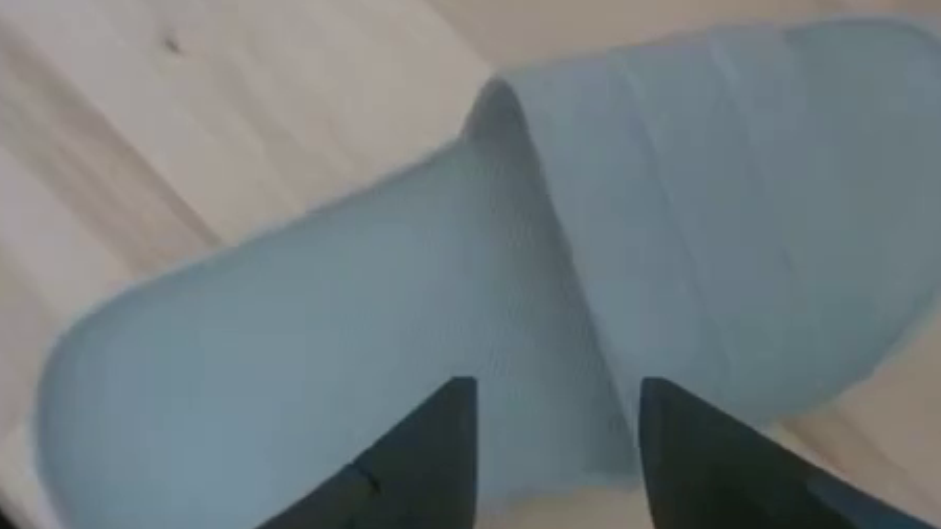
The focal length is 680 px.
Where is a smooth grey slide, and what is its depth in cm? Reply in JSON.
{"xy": [695, 216], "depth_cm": 16.6}
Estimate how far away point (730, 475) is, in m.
0.077
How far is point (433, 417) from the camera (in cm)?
8.3
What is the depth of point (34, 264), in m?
0.207
